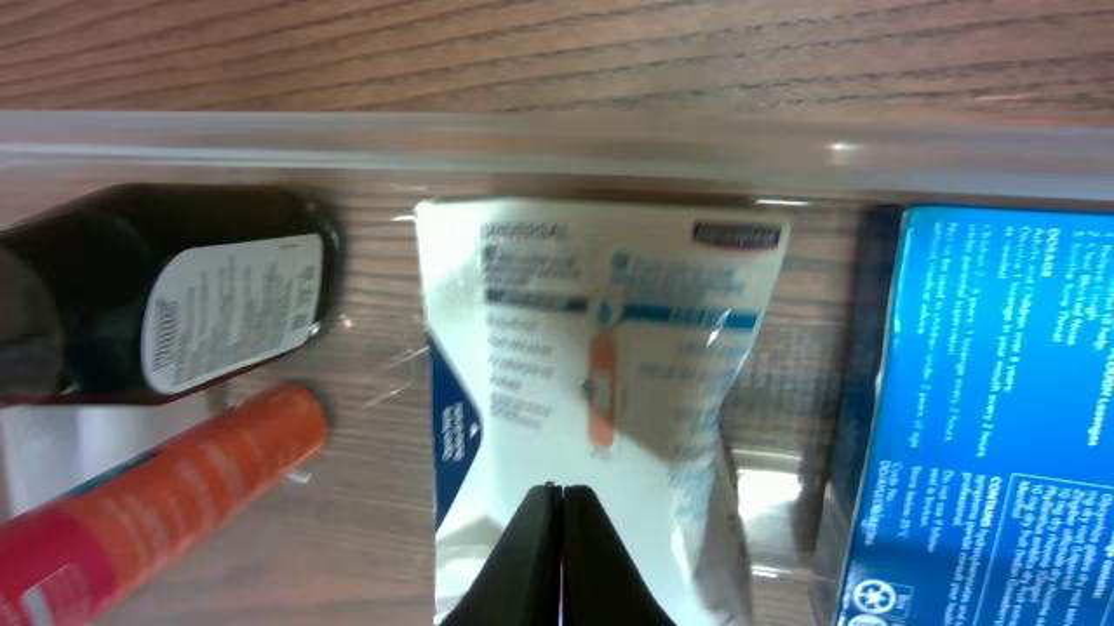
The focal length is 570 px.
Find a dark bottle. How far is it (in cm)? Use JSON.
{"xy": [167, 279], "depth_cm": 12.0}
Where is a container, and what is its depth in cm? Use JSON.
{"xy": [813, 173], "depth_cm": 14.8}
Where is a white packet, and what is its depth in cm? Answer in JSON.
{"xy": [597, 298], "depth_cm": 14.4}
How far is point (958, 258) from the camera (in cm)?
11.6
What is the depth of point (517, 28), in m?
0.156
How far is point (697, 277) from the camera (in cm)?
14.1
